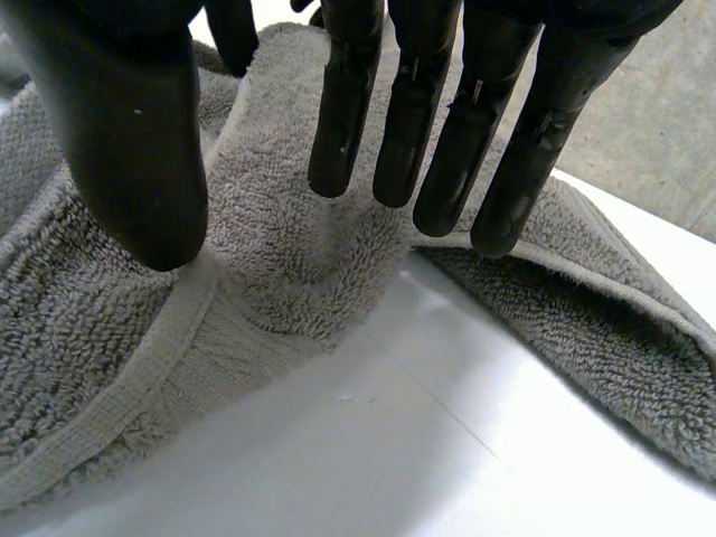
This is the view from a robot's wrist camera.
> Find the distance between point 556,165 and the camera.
~616 mm
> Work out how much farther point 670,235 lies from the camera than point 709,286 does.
~72 mm
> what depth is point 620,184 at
~566 mm
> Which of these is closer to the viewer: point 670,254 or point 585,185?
point 670,254
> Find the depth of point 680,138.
~514 mm
